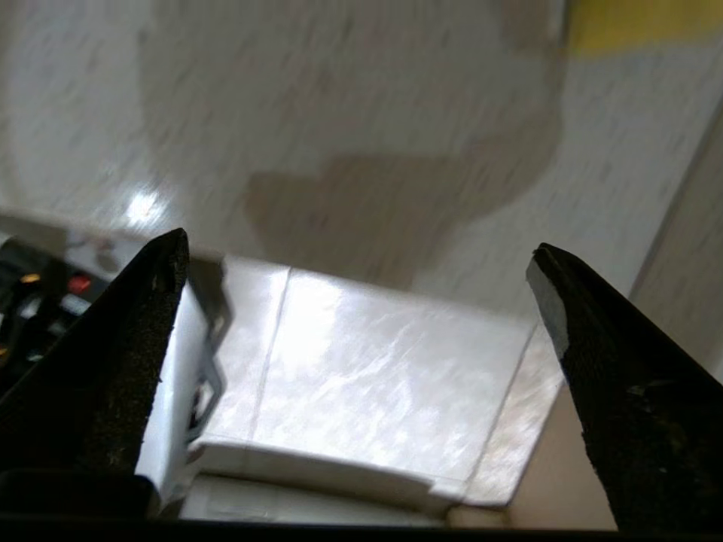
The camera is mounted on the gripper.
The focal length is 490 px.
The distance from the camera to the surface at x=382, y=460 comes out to 50 inches.
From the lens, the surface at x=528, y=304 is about 8 inches away.
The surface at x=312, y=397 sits 47 inches from the camera.
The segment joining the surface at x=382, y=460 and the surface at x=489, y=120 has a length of 48 inches.
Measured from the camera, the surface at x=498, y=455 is 52 inches away.
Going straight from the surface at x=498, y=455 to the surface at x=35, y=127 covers 54 inches.
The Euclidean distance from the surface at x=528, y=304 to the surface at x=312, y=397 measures 41 inches.
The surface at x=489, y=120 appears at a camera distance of 7 inches.
